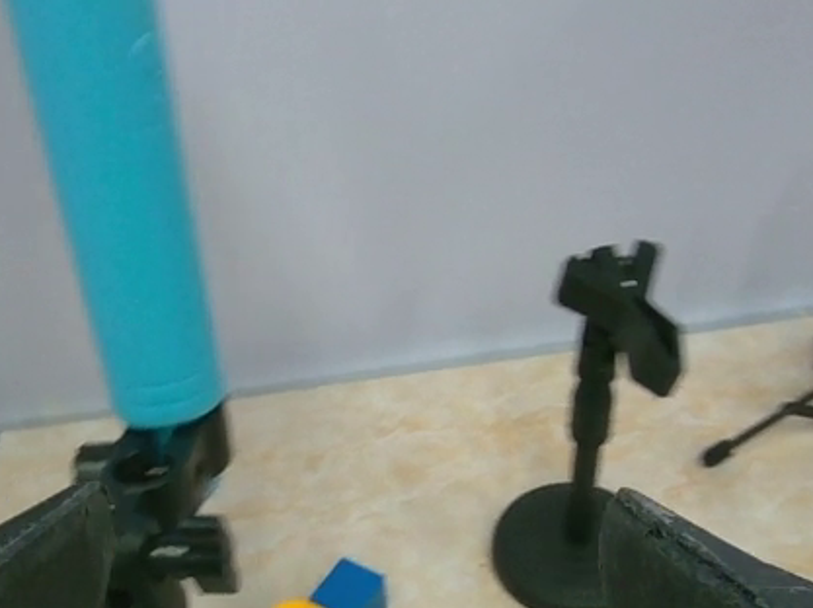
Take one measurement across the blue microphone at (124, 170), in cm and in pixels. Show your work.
Actual span ≈ 3.0 cm
Endpoints: (56, 189), (181, 156)
Apparent span = √((181 - 56)² + (189 - 156)²) = 129 px
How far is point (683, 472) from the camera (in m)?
0.603
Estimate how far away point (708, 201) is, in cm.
68.9
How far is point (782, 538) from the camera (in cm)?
55.1
